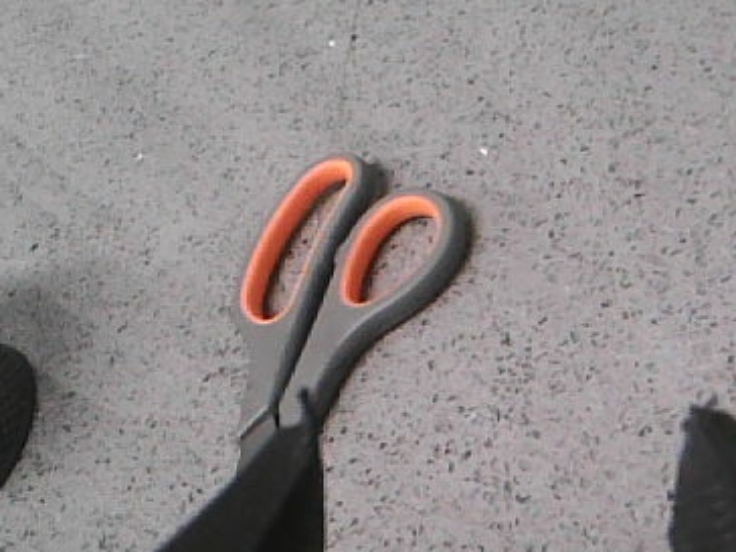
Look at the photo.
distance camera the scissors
31.4 cm
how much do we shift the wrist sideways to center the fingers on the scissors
6.2 cm to the left
